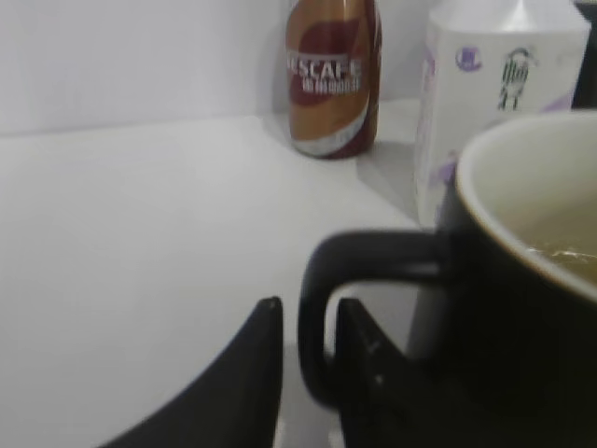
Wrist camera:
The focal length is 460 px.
Tell me the horizontal and vertical moves to align the end effector with the small milk carton at column 505, row 58. Right: 7.6 cm and up: 6.3 cm.
How far apart sideways are the gripper tips and the dark mug at column 510, row 347, and in what direction? Right: 3.6 cm.
How far is it, along the gripper's heading, from the fingertips to the small milk carton at column 505, row 58? 8.4 cm.
